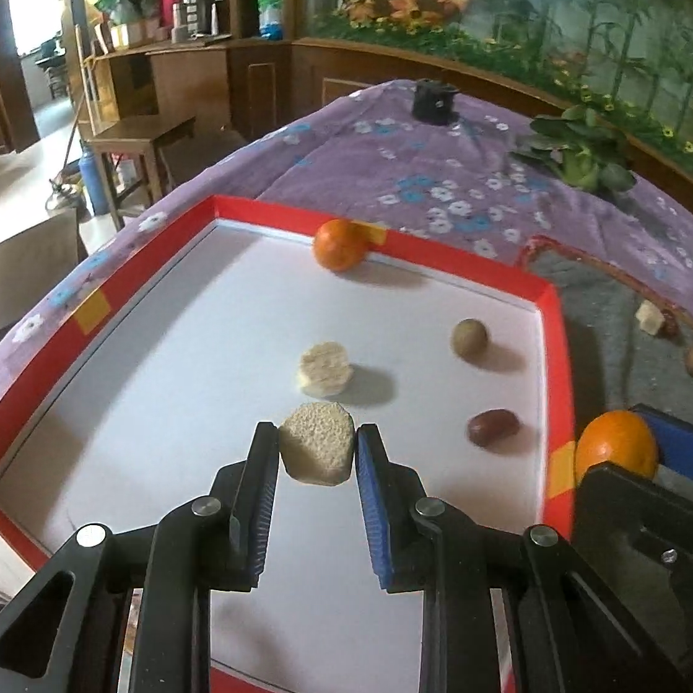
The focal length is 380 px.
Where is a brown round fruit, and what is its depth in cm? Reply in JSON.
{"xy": [469, 337], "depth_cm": 19.6}
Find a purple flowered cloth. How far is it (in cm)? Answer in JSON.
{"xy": [443, 170], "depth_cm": 38.0}
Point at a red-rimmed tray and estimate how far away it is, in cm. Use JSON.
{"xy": [558, 337], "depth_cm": 19.4}
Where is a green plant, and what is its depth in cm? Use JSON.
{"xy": [579, 152], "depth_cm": 35.9}
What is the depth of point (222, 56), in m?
1.106
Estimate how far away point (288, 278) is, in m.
0.246
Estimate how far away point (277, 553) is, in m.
0.138
